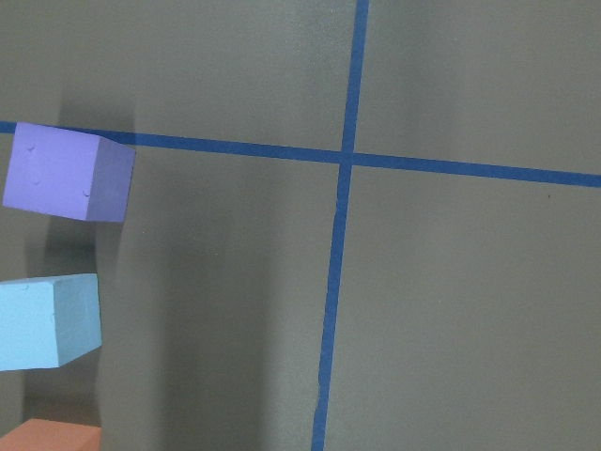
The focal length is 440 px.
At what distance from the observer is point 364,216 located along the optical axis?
1.157 ft

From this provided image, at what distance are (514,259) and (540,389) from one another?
0.105 metres

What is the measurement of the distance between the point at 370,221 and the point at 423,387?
140 mm

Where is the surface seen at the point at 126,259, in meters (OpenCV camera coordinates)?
(-0.142, 0.029, 0.358)

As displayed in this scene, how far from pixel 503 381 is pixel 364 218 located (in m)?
0.171

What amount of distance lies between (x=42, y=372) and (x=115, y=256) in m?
0.114

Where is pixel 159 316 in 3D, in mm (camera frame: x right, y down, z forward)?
(-115, 75, 357)

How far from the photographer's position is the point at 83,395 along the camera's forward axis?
0.358m

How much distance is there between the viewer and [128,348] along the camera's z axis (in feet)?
1.172

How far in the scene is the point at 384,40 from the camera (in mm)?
354

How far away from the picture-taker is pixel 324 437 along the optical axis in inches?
13.82

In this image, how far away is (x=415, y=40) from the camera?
0.353 metres

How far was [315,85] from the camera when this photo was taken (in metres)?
0.355

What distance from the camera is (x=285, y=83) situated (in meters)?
0.356

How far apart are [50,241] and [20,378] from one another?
0.116 metres

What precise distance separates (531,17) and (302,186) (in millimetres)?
230

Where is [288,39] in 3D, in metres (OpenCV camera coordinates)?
(-0.009, -0.152, 0.357)

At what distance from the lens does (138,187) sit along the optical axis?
1.178ft
